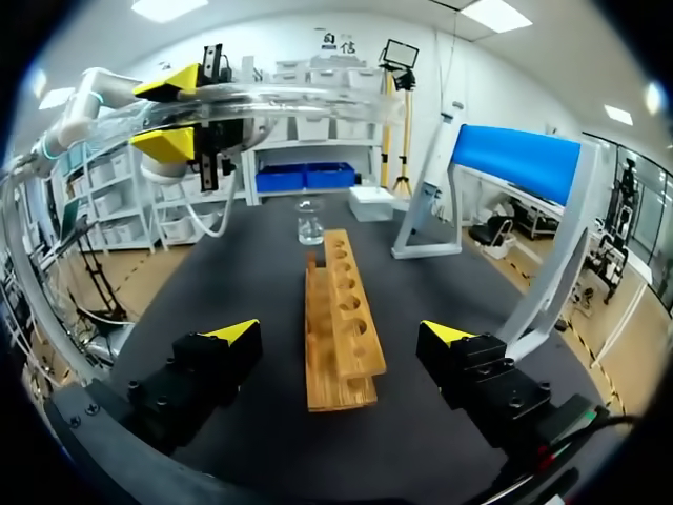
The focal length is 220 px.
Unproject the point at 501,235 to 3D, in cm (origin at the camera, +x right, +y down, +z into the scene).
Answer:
(120.6, -7.8, 135.9)

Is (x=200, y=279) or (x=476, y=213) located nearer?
(x=200, y=279)

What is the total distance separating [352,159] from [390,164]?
42.1 cm

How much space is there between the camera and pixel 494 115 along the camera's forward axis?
6.924 feet

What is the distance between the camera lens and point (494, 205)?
8.470 feet

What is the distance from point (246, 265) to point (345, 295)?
0.906ft

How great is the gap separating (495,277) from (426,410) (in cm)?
31.3

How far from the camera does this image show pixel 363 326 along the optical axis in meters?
0.183

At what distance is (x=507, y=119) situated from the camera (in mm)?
2132

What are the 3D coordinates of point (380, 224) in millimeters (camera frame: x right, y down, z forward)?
(104, -56, 587)

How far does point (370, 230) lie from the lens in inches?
21.70

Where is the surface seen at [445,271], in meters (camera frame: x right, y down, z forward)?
(0.199, 0.051, 0.389)

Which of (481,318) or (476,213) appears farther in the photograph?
(476,213)

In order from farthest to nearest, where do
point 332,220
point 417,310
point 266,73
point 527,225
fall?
point 527,225 > point 266,73 > point 332,220 > point 417,310

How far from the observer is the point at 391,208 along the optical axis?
1.965ft

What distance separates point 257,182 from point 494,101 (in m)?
3.188

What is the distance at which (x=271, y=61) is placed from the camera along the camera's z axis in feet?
5.421

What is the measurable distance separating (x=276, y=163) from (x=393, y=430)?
2.449 m

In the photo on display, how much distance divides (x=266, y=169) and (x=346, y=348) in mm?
2189

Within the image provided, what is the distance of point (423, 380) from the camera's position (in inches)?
7.98

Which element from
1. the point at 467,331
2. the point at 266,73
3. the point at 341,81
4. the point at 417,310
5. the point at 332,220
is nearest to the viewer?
the point at 467,331

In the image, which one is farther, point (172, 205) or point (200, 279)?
point (172, 205)

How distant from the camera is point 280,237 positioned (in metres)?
0.521
